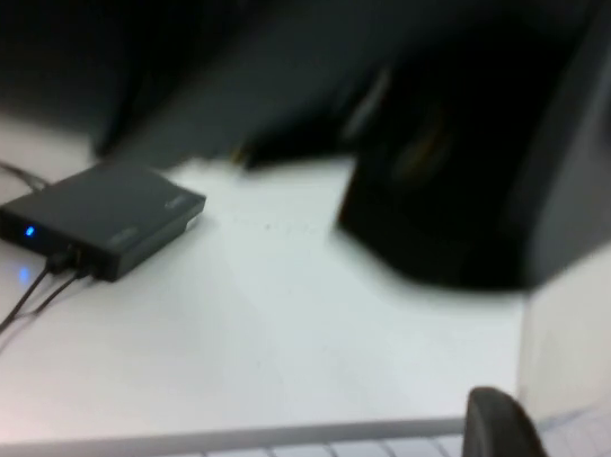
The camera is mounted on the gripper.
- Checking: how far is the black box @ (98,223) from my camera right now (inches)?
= 22.1
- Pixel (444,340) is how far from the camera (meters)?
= 0.609
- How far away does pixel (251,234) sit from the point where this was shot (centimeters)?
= 69.8
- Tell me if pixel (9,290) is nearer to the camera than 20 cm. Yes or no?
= No.
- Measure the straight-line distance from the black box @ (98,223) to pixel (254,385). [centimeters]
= 19.9
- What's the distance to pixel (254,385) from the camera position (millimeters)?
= 468
